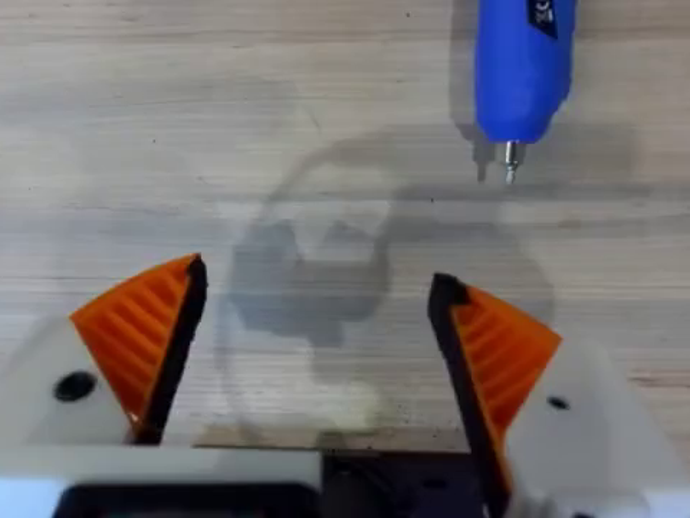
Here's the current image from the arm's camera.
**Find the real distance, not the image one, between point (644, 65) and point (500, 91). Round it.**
10 centimeters

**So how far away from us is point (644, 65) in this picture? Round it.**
30 centimeters

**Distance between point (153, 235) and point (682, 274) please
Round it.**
31 centimeters

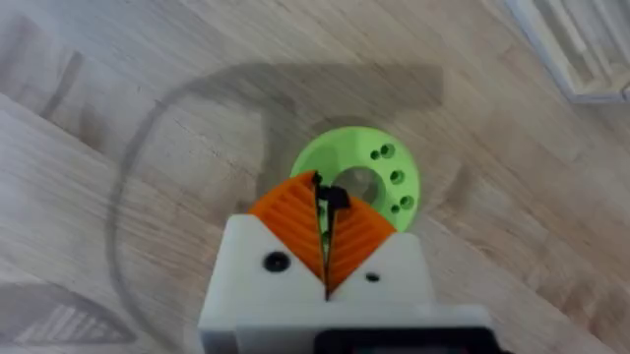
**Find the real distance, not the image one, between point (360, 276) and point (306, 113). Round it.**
13 centimeters

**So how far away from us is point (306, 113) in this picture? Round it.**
24 centimeters

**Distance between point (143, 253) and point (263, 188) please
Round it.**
9 centimeters

